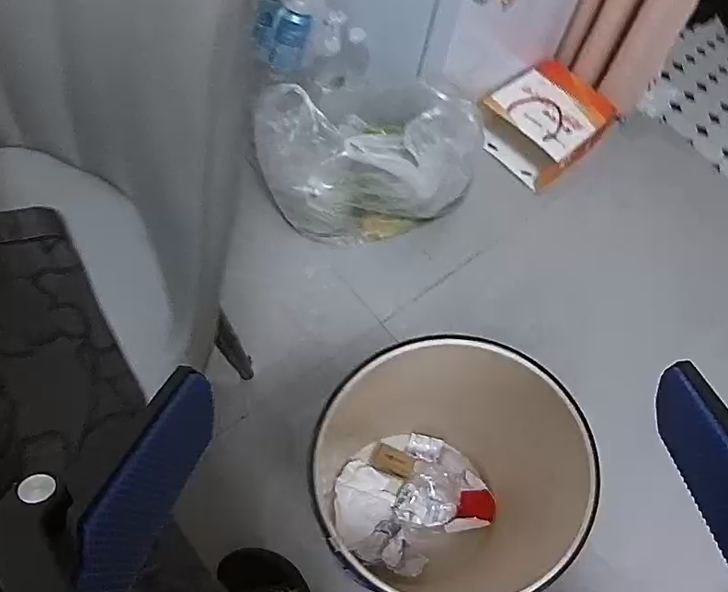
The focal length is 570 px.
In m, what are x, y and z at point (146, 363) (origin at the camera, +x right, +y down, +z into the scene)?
(-0.173, 0.057, 0.425)

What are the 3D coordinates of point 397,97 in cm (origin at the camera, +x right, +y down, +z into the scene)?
(5.0, -31.3, 85.8)

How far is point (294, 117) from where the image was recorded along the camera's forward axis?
0.814 meters

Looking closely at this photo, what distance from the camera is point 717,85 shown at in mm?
1408

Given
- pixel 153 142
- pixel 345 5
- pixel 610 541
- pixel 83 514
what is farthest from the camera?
pixel 345 5

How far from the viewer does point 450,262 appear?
1018 mm

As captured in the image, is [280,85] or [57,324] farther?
[280,85]

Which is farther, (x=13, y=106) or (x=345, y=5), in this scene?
(x=345, y=5)

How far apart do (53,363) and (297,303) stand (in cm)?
61.0

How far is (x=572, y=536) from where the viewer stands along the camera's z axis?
1.395 feet

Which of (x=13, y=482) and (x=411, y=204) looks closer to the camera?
(x=13, y=482)

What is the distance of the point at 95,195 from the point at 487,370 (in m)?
0.406

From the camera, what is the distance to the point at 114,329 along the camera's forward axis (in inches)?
16.97

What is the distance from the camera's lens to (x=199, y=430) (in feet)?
0.363

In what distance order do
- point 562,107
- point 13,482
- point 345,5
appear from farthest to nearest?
point 562,107
point 345,5
point 13,482

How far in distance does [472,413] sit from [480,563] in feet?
0.571

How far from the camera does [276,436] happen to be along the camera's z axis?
84.7 centimetres

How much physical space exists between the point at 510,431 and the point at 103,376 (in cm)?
40.2

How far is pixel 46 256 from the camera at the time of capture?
41.8cm

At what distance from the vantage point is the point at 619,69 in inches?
42.28

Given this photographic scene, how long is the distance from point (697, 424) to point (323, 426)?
0.377 meters

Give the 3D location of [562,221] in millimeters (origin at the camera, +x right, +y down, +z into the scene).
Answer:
(401, -147, 1090)

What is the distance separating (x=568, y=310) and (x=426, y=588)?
620 millimetres
